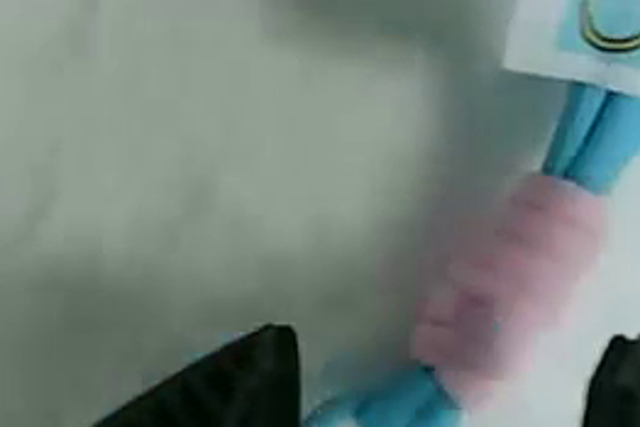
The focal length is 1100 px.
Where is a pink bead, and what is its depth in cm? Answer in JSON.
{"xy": [501, 289], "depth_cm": 15.9}
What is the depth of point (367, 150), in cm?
17.3
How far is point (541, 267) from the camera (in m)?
0.159
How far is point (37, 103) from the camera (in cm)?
17.6
